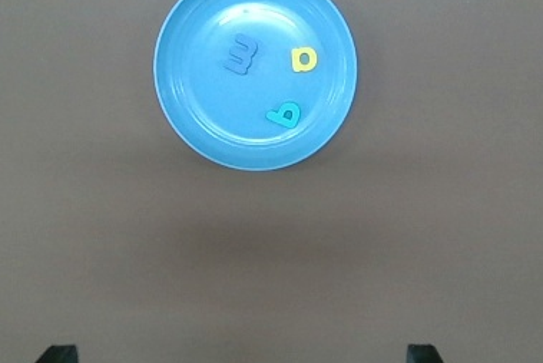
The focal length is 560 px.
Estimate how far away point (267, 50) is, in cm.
55.4
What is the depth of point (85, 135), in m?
0.578
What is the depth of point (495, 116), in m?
0.571
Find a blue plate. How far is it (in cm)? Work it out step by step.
Position in the image: (254, 55)
Edge pixels: (155, 68), (356, 68)
Size in the image = 356 - 155 = 201 px
Physical size ~ 19.5 cm
Distance = focal length * physical size / size in the image = 560 * 19.5 / 201 = 54.3 cm
